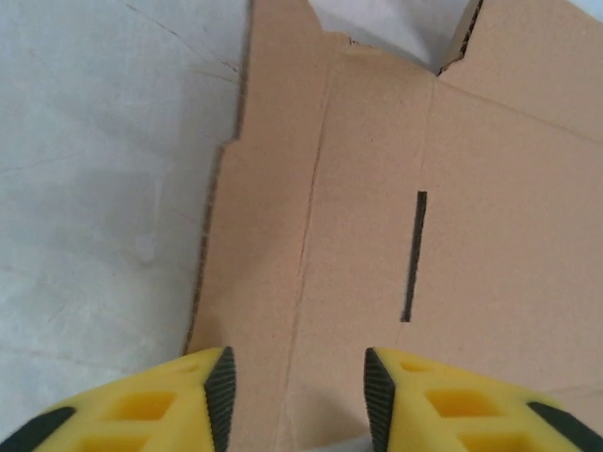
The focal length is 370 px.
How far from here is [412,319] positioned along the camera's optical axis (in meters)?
0.171

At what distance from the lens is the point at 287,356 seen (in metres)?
0.142

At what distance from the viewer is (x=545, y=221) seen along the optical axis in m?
0.215

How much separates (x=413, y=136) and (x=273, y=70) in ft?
0.229

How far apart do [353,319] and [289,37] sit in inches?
4.47

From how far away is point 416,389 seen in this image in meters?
0.067

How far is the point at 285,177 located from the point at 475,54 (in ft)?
0.396

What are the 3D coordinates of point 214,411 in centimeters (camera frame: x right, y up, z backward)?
(-1.6, -3.7, -7.3)

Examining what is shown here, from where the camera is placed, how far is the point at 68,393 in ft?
0.355

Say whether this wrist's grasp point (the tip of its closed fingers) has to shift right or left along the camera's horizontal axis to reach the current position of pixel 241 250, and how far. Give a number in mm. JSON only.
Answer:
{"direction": "left", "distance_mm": 20}

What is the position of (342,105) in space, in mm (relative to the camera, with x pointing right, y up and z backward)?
(18, 48, -146)

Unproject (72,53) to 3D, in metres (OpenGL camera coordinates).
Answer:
(-0.064, 0.049, -0.104)

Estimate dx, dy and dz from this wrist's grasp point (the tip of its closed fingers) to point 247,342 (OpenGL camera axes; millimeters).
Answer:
(-18, -7, -41)

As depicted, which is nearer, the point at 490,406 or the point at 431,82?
the point at 490,406

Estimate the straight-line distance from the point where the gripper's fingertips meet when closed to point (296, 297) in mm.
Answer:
50

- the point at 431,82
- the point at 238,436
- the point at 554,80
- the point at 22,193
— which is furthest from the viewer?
the point at 554,80

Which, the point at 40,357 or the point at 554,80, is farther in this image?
the point at 554,80

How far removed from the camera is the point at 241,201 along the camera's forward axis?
0.426ft

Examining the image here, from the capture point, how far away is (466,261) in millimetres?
185

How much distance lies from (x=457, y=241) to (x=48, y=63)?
17.6 centimetres

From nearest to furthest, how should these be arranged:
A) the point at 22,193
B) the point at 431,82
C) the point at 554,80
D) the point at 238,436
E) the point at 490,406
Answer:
the point at 490,406 → the point at 22,193 → the point at 238,436 → the point at 431,82 → the point at 554,80

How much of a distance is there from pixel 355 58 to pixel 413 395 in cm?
12.8

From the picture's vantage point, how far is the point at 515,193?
20.0cm

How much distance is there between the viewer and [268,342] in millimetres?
138

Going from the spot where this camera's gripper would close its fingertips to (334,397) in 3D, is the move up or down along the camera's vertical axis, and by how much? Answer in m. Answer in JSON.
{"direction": "down", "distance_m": 0.036}

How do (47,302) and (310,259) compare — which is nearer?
(47,302)

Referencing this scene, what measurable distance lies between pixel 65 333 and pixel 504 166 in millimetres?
208
